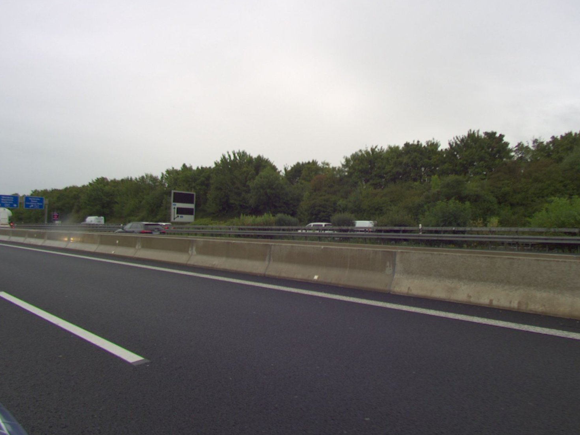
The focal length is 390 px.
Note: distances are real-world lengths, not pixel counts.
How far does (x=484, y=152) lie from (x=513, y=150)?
590 centimetres

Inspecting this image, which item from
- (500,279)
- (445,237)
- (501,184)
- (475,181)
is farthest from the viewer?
(475,181)

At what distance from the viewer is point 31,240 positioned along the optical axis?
23721mm

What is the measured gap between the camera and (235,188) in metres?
70.8

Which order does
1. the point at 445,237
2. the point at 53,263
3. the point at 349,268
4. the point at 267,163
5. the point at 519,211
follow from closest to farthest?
the point at 349,268 → the point at 53,263 → the point at 445,237 → the point at 519,211 → the point at 267,163

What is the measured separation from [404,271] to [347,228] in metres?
20.0

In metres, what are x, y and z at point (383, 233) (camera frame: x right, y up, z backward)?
(6.12, -1.01, -25.71)

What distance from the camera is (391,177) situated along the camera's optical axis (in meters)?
54.8

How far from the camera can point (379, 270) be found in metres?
7.84

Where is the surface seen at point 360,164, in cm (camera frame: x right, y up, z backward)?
(1088, 805, -6069)

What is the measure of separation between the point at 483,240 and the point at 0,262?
2164cm

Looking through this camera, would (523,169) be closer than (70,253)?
No

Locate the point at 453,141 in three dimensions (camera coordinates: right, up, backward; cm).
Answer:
(2162, 982, -5120)

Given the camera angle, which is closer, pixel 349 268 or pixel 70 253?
pixel 349 268

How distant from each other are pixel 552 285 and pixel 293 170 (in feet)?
226

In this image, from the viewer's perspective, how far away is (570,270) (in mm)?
5649

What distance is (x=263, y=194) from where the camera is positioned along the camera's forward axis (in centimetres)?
6111

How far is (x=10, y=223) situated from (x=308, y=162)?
51856 millimetres

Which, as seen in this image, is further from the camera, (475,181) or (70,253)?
(475,181)

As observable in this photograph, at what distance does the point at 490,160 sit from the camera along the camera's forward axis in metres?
47.2

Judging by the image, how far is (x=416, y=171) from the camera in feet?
175

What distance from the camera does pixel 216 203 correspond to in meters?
74.6

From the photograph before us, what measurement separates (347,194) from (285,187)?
36.6ft
